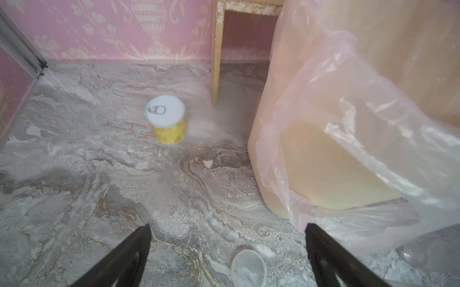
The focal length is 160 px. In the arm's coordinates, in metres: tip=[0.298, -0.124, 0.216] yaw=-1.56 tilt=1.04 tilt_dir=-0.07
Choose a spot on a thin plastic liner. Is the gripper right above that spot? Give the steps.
Thin plastic liner: at (406, 146)
Where the gripper would land: (210, 244)
Offset right in the image ~ 0.077 m
Offset up in the image ~ 0.029 m
Image right, in the arm's axes = (cos(yaw), sin(yaw)) = (cos(-1.56), sin(-1.56)) = (0.011, -1.000)
Image up, in the arm's axes = (-sin(yaw), cos(yaw)) = (1.000, 0.011)
Move = offset right * image right + offset up * image up = 0.077 * (0.011, -1.000) + 0.029 * (1.000, 0.011) = (0.030, -0.077) m
Goal = tip + move = (0.298, -0.124) + (0.030, -0.077) = (0.328, -0.201) m
Distance to move = sqrt(0.030**2 + (-0.077)**2) = 0.083 m
Lined up (within 0.02 m)? 0.083 >= 0.02, so no
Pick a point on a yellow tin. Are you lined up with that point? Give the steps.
Yellow tin: at (165, 110)
Where the gripper would land: (210, 244)
Offset right in the image ~ -0.104 m
Offset up in the image ~ 0.209 m
Image right, in the arm's axes = (cos(yaw), sin(yaw)) = (cos(-1.56), sin(-1.56)) = (0.011, -1.000)
Image up, in the arm's axes = (-sin(yaw), cos(yaw)) = (1.000, 0.011)
Move = offset right * image right + offset up * image up = -0.104 * (0.011, -1.000) + 0.209 * (1.000, 0.011) = (0.208, 0.106) m
Goal = tip + move = (0.298, -0.124) + (0.208, 0.106) = (0.506, -0.018) m
Distance to move = sqrt(0.208**2 + 0.106**2) = 0.233 m
Lined up (within 0.02 m)? 0.233 >= 0.02, so no
